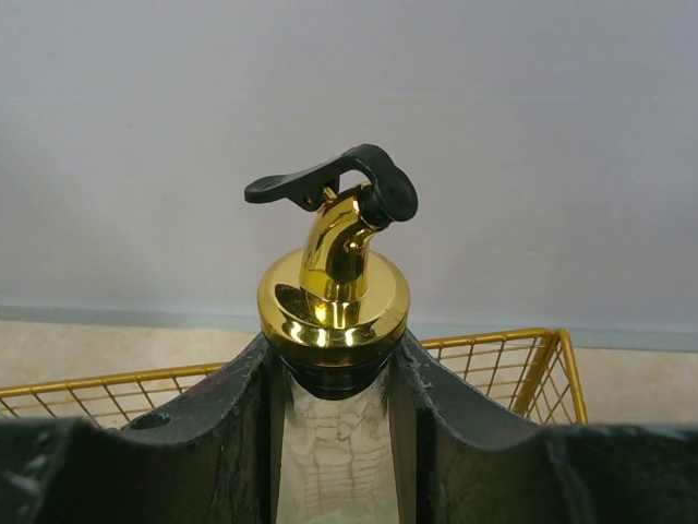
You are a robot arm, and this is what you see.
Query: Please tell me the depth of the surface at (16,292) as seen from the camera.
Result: The camera is 53.7 centimeters from the surface at (16,292).
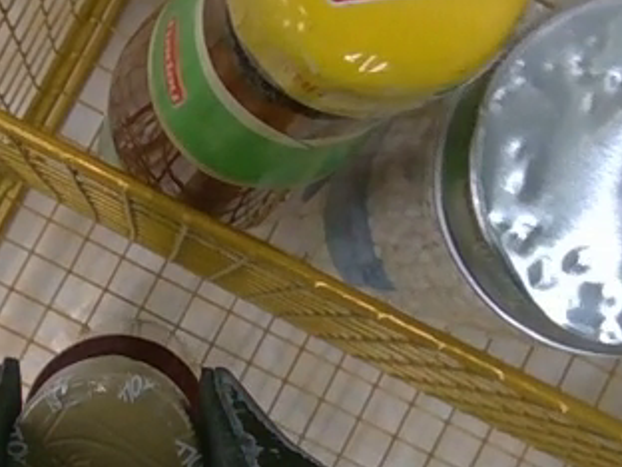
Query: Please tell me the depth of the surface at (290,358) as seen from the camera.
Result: The camera is 31.5 centimeters from the surface at (290,358).
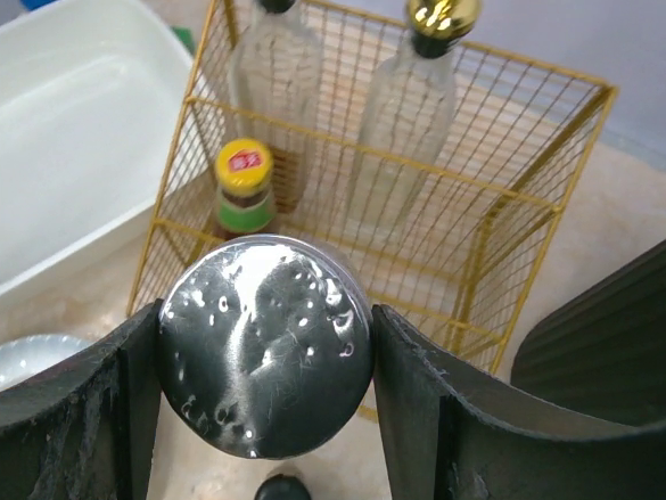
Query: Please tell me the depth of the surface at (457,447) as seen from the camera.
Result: The camera is 7.9 centimeters from the surface at (457,447).
